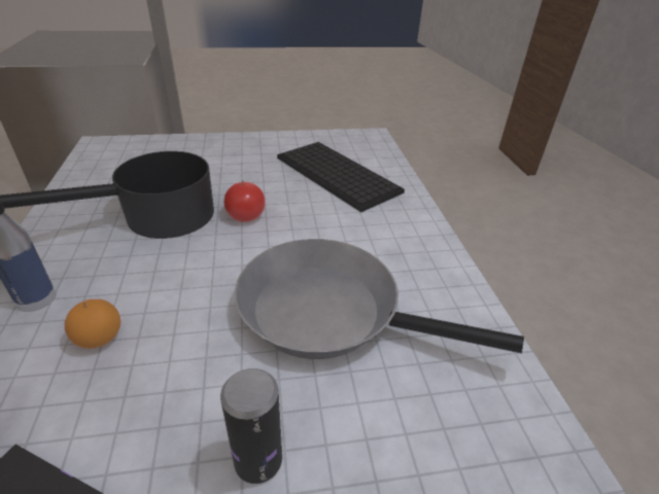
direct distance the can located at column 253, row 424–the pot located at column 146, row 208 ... 19.5 inches.
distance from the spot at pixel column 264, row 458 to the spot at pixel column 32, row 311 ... 17.6 inches.
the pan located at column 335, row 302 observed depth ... 26.6 inches.
